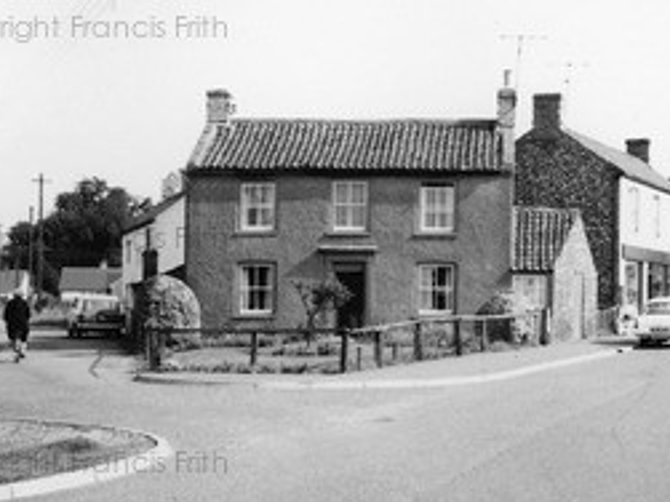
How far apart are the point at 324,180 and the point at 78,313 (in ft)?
48.4

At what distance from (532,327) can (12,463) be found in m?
20.9

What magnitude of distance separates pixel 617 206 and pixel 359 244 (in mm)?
12621

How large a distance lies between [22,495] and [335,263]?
22.3 metres

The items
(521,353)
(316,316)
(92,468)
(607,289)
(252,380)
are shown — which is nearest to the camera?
(92,468)

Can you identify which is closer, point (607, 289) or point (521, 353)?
point (521, 353)

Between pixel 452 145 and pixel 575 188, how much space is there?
961 centimetres

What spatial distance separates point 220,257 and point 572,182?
14565 mm

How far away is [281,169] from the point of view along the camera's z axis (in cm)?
3242

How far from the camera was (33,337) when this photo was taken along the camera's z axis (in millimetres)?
44141

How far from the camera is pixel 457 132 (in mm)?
32773

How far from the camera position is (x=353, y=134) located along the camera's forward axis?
33.2 m

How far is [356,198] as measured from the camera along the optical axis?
32277 millimetres

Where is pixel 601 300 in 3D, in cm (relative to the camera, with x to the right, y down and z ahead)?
(1000, 186, 3957)

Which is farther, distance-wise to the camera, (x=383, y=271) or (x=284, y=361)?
(x=383, y=271)

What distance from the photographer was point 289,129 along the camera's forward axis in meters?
33.9

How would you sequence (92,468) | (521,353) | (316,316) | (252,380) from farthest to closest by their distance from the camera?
(316,316), (521,353), (252,380), (92,468)

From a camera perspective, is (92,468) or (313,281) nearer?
(92,468)

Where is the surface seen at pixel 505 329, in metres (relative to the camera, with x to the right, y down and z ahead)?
(4.76, 2.20, 29.73)

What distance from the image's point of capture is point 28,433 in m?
13.8

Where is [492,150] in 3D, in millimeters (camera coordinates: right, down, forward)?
(4681, -2985, 31749)

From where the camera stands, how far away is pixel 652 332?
2924cm

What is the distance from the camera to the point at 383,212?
31.9m
